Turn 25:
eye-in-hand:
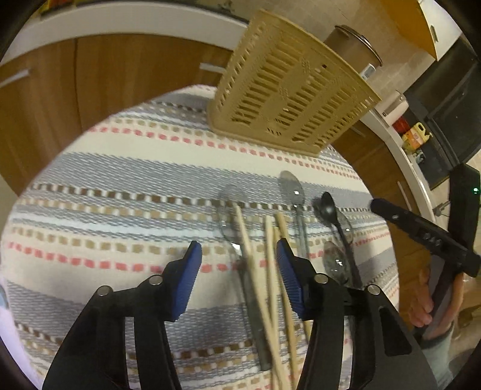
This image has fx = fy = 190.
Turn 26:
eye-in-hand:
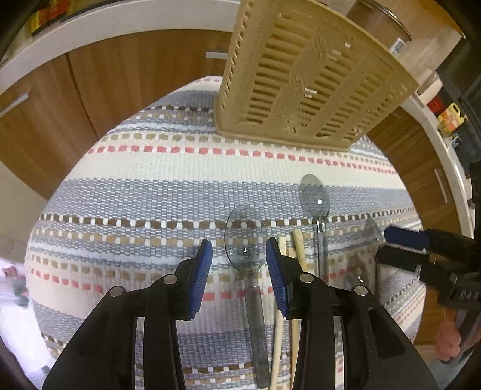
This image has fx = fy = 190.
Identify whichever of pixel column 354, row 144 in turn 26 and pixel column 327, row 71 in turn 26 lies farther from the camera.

Pixel column 354, row 144 in turn 26.

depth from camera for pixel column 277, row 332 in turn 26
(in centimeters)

12.2 centimeters.

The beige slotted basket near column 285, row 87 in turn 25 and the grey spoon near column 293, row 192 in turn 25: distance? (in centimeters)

12.0 centimeters.

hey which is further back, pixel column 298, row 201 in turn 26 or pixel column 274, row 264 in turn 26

Pixel column 298, row 201 in turn 26.

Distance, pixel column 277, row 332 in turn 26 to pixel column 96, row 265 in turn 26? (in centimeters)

15.9 centimeters.

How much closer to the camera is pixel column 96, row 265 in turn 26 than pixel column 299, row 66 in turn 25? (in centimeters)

2.1 centimeters.

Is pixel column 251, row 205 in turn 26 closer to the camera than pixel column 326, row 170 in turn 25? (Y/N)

Y.

